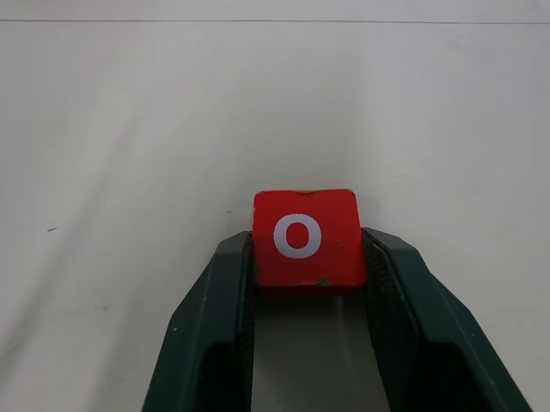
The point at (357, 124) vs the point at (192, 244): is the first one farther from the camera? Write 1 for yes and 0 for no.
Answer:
1
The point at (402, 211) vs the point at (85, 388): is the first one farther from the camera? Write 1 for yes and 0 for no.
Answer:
1
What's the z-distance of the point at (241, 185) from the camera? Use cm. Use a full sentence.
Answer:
The distance between the lens and the point at (241, 185) is 11.8 cm.
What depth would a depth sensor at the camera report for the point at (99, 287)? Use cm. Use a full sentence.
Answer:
Along the camera's viewing axis, the point at (99, 287) is 10.0 cm out.
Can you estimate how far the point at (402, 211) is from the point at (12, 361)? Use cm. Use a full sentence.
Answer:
The point at (12, 361) and the point at (402, 211) sit about 12.1 cm from each other.
